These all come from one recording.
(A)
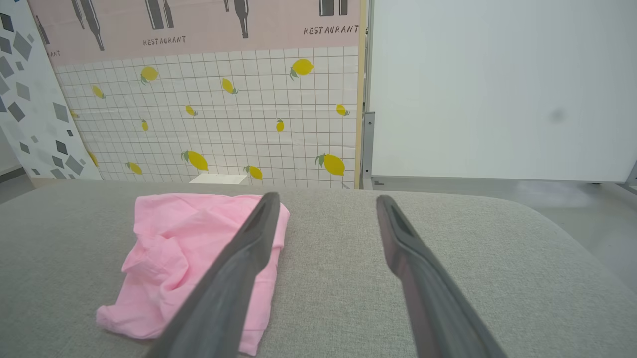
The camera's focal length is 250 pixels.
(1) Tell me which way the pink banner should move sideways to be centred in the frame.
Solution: right
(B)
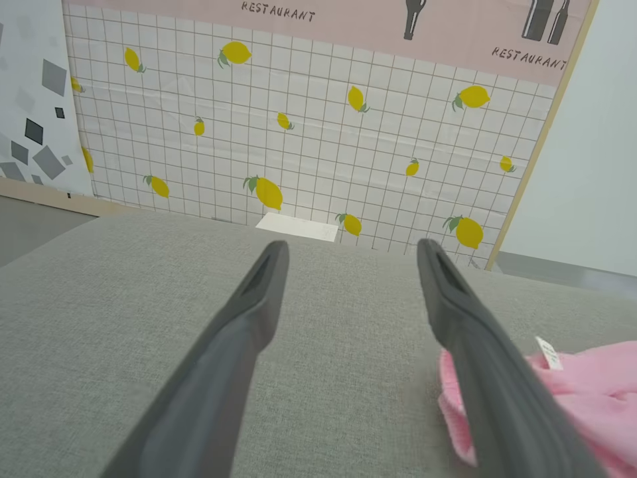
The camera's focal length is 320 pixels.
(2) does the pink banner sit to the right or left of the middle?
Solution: right
